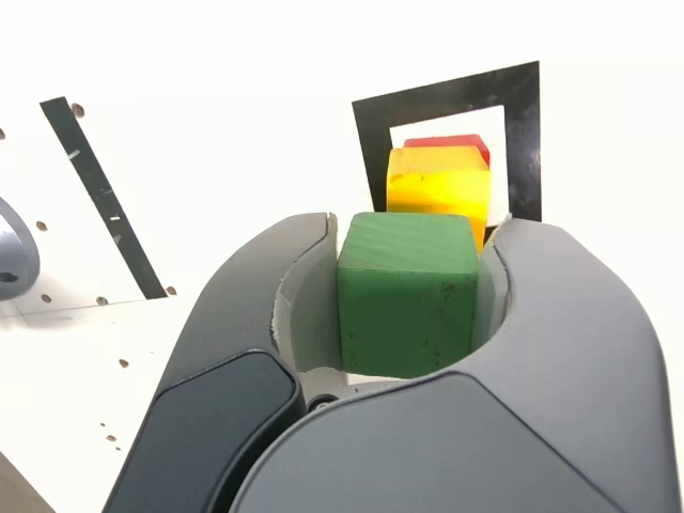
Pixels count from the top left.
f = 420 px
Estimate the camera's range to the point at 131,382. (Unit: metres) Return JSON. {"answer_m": 0.376}
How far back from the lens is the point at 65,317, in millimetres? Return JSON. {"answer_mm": 347}
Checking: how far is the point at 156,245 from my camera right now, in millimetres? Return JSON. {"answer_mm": 297}
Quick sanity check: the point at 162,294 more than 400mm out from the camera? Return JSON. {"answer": false}
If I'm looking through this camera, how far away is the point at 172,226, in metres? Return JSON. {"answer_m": 0.287}
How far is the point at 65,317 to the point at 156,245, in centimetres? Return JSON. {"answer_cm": 12.6}
